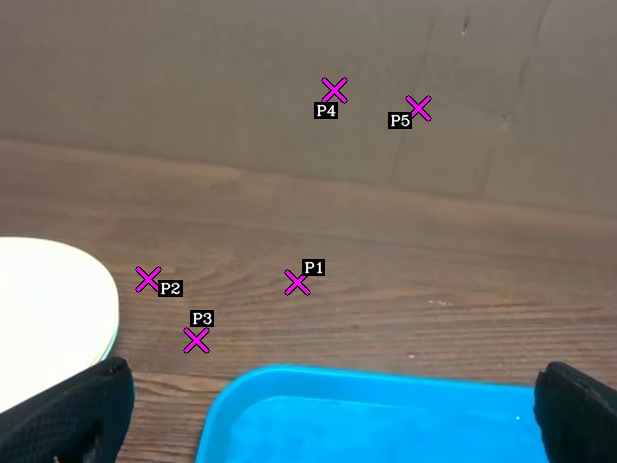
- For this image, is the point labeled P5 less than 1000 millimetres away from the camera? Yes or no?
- Yes.
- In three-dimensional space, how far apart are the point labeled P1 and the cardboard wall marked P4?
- Around 300 millimetres.
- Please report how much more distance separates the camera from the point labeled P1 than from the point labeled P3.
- Around 78 millimetres.
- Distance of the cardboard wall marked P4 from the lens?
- Around 572 millimetres.
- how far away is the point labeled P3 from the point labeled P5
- Around 438 millimetres.
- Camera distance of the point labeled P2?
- Around 377 millimetres.
